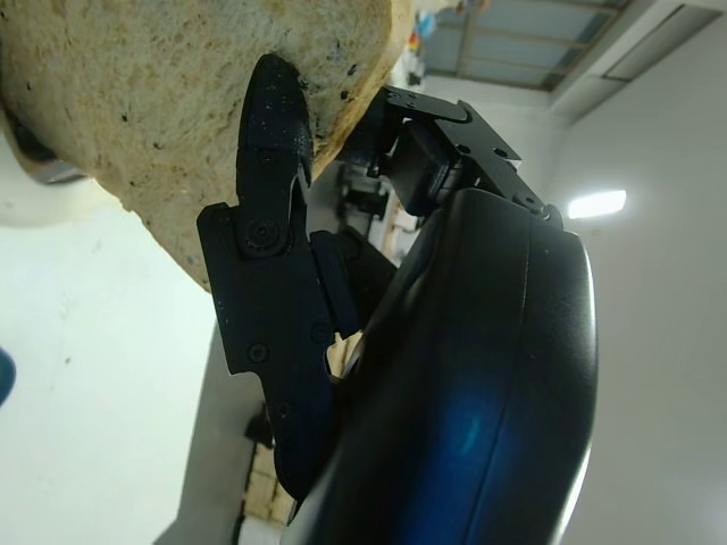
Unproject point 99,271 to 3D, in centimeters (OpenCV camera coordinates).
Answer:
(-26.8, 0.4, 35.8)

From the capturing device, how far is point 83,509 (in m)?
0.410

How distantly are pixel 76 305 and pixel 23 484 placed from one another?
182 millimetres

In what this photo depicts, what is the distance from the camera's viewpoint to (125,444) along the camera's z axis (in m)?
0.465

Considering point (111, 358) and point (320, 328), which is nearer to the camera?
point (320, 328)

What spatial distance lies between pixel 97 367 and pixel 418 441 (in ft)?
1.490

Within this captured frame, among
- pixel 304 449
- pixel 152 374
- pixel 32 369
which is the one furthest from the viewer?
pixel 152 374

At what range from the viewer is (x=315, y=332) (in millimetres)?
72

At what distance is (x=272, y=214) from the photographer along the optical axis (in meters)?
0.076

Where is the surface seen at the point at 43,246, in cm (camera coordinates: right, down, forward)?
(-27.2, -1.9, 29.6)

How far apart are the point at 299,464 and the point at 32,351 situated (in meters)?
0.369

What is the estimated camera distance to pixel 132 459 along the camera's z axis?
487 millimetres

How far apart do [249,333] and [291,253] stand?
0.75 inches

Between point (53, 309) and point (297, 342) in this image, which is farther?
point (53, 309)

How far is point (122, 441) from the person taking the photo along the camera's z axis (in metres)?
0.455

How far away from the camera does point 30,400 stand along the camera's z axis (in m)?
0.313

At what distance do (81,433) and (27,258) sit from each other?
0.730 feet

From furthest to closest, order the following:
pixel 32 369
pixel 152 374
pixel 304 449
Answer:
1. pixel 152 374
2. pixel 32 369
3. pixel 304 449

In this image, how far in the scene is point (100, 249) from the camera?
354mm

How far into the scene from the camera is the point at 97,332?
372 mm

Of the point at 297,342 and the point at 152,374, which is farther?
the point at 152,374

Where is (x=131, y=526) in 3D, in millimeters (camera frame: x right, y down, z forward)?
(-344, 399, 518)
